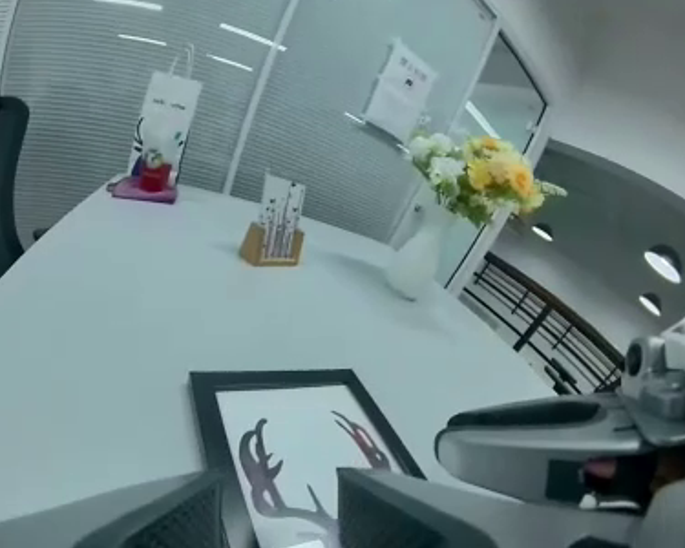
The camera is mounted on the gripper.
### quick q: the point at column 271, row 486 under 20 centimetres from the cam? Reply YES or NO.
YES

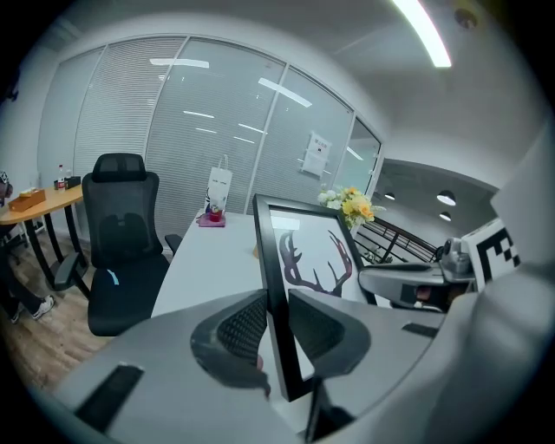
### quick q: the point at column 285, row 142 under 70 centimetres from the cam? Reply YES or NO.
NO

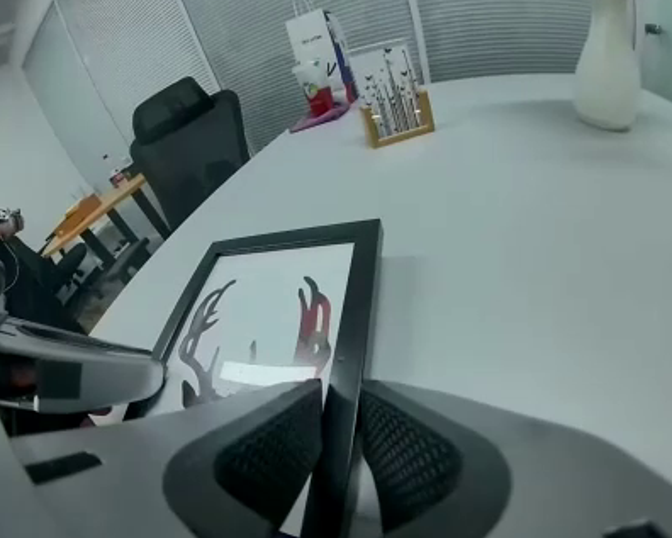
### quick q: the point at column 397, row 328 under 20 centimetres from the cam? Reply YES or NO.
YES

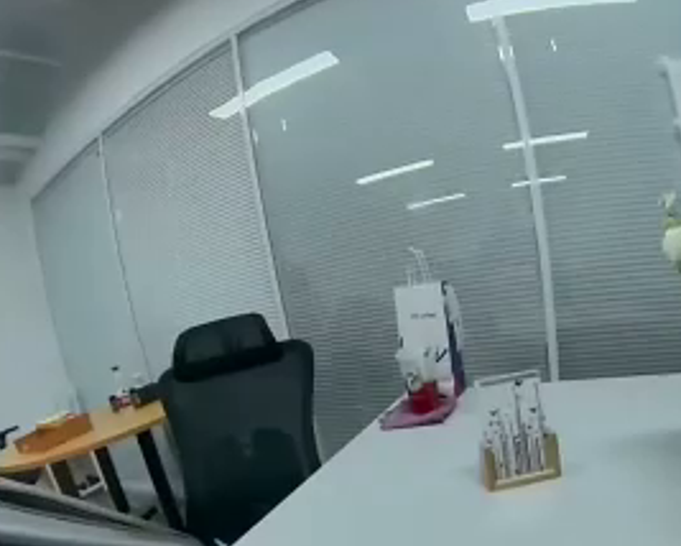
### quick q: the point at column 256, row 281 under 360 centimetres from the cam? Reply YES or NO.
YES

